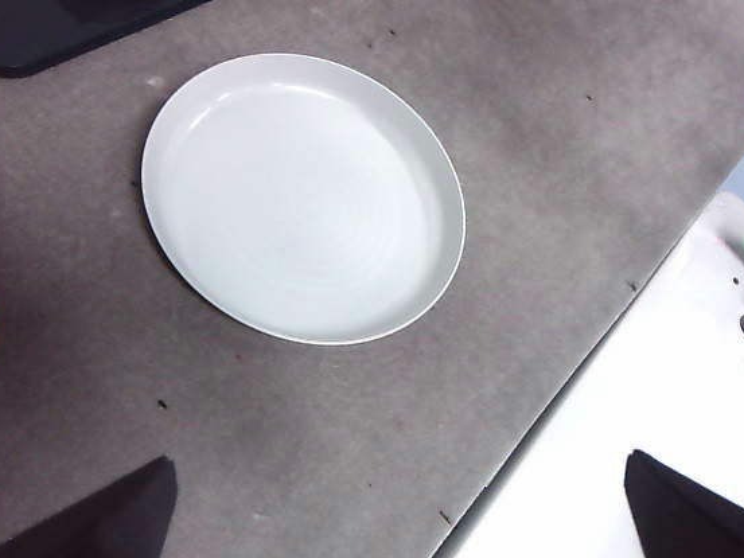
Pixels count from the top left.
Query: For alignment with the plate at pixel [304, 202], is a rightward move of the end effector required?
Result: no
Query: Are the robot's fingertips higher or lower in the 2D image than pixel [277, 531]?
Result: higher
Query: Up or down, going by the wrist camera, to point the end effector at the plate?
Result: up
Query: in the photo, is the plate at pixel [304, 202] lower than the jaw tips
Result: no
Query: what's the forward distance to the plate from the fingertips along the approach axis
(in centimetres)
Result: roughly 26.0cm
